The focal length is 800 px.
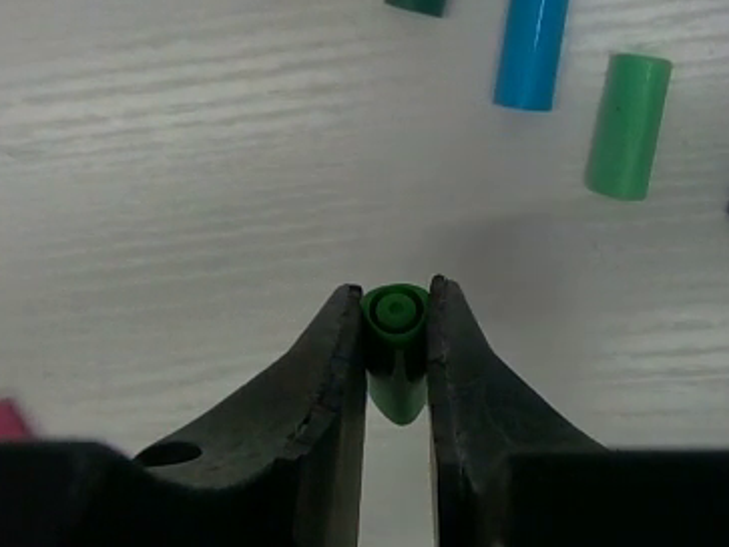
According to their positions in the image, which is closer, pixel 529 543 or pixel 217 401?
pixel 529 543

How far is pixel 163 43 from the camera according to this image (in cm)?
18.0

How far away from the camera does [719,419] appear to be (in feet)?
0.600

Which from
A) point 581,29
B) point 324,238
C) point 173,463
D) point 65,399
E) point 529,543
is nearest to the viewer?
point 529,543

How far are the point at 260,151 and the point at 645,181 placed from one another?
0.086 m

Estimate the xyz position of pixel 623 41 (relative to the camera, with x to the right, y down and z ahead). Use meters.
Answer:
(0.056, -0.050, 0.163)

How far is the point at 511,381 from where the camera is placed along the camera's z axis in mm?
97

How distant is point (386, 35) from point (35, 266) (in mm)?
103

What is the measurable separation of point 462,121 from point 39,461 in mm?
147

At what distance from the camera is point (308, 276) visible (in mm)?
189

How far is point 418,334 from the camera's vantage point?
131 millimetres

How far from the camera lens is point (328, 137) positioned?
17.9 centimetres

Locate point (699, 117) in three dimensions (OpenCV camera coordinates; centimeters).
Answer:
(7.3, -3.4, 16.5)

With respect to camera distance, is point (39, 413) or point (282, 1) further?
point (39, 413)

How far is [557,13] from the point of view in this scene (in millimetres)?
159

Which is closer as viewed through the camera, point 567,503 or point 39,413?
point 567,503

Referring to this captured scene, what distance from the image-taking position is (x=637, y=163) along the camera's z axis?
0.164m

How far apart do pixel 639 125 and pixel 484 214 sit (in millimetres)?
39

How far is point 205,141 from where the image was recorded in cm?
18.4

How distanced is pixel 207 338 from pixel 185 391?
1.5cm

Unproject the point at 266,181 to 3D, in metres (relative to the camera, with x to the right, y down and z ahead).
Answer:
(-0.022, -0.021, 0.185)

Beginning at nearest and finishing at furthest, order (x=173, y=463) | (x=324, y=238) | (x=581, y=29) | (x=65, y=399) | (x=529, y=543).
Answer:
1. (x=529, y=543)
2. (x=173, y=463)
3. (x=581, y=29)
4. (x=324, y=238)
5. (x=65, y=399)

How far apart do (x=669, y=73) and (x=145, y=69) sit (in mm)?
116
